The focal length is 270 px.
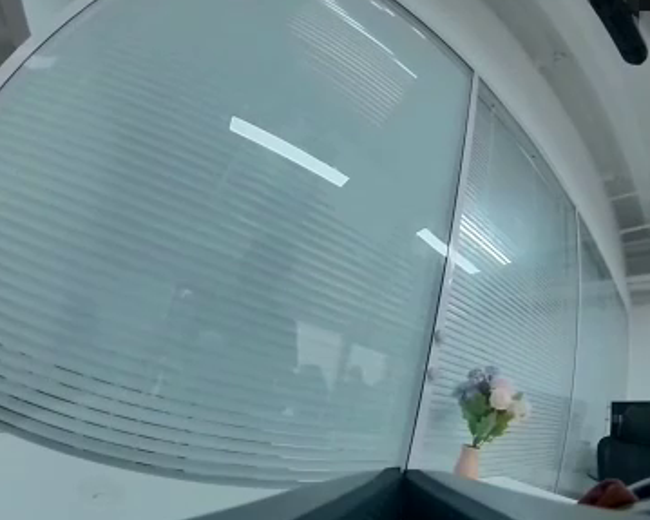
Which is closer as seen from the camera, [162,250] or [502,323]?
[162,250]

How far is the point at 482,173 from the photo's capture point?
88.8 centimetres

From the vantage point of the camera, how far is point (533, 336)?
0.826 m

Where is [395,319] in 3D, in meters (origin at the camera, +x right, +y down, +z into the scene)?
(0.155, 0.131, 0.585)

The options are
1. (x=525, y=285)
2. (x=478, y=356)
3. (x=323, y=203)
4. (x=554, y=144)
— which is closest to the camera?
(x=323, y=203)

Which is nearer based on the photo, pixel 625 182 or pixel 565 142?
pixel 565 142

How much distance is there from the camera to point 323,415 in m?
0.468

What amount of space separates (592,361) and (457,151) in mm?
1653

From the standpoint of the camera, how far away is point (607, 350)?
53.09 inches

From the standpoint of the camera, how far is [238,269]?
0.493 meters

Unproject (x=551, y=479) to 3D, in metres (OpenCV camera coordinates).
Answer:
(1.034, 1.009, 0.711)

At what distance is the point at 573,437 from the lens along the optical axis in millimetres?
865

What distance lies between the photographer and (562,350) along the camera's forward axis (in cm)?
93.1

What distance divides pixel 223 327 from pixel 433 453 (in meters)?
0.559

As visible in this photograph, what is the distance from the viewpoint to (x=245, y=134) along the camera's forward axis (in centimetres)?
56.4

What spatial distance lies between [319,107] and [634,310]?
14.070ft

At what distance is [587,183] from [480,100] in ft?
5.662

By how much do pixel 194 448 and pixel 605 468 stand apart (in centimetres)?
148.5

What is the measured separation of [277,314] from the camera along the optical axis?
0.496m

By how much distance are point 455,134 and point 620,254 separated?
3.254 metres

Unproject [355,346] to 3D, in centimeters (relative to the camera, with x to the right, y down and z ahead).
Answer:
(5.8, 17.4, 53.2)

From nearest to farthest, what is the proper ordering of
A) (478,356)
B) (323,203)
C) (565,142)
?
1. (323,203)
2. (478,356)
3. (565,142)

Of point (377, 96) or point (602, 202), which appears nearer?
point (377, 96)
